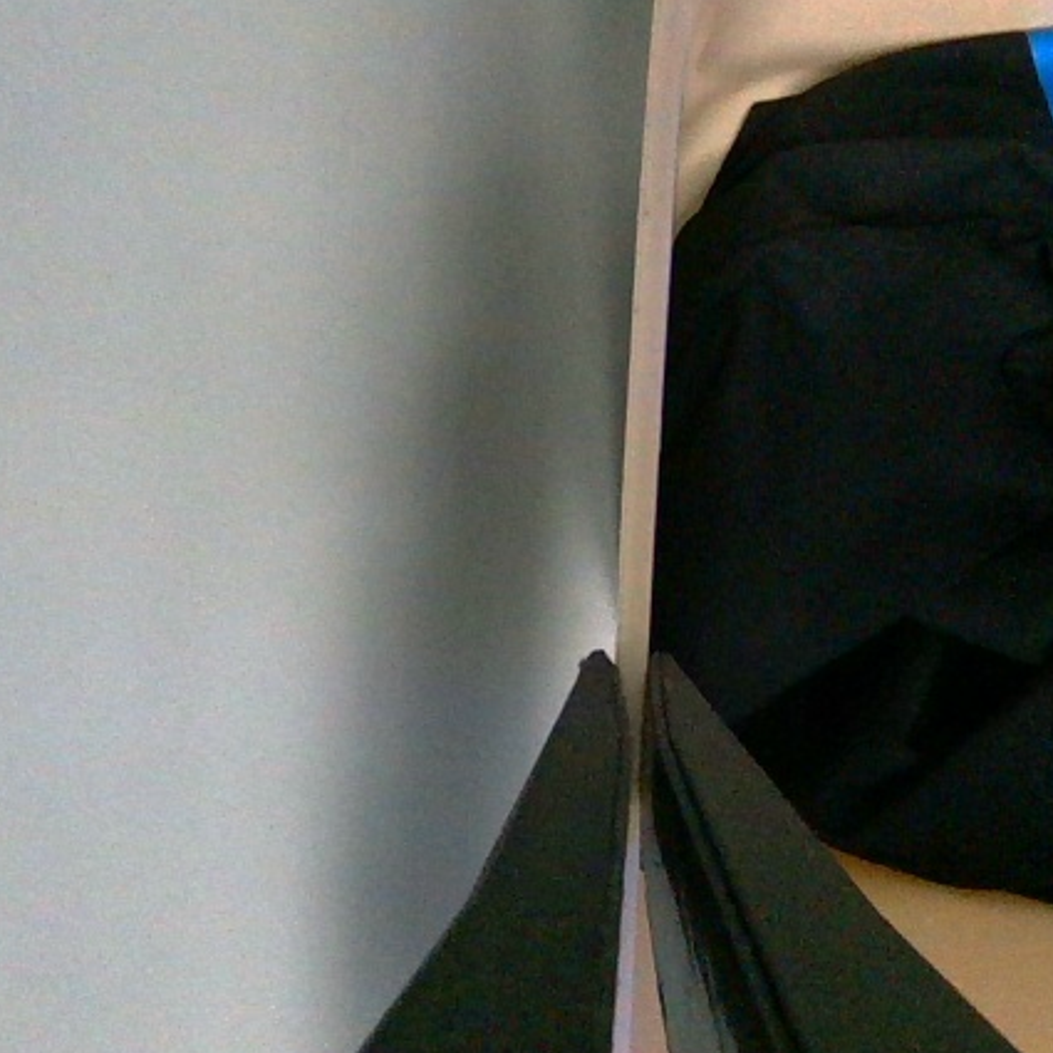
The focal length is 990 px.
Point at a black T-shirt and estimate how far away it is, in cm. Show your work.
Position in the image: (969, 464)
Opposite edges: (983, 40), (983, 888)
Size in pixels = 888 − 40 = 848 px
Actual size ≈ 22.1 cm
Distance = focal length × actual size / size in pixels = 990 × 22.1 / 848 = 25.8 cm
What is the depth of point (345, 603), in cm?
31.7
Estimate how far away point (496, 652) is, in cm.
31.3
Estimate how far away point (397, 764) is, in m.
0.311
